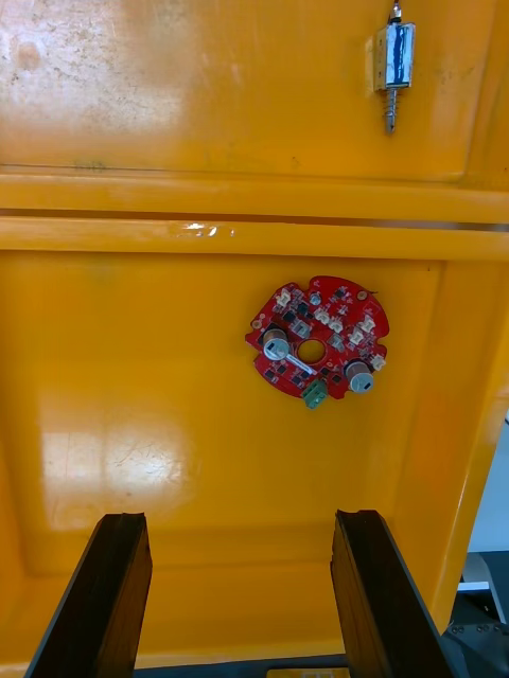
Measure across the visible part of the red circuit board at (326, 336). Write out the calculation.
Real size ≈ 8.9 cm
Edges: (246, 335), (380, 338)
Apparent size = √((380 − 246)² + (338 − 335)²) = 134 px
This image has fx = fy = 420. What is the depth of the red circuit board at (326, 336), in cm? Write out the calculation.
Depth = focal length × real size ÷ apparent size = 420 × 8.9 ÷ 134 = 27.9 cm
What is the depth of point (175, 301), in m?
0.269
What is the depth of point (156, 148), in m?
0.240
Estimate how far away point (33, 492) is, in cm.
31.0
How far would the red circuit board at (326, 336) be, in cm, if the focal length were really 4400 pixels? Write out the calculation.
Depth = focal length × real size ÷ apparent size = 4400 × 8.9 ÷ 134 = 292.2 cm
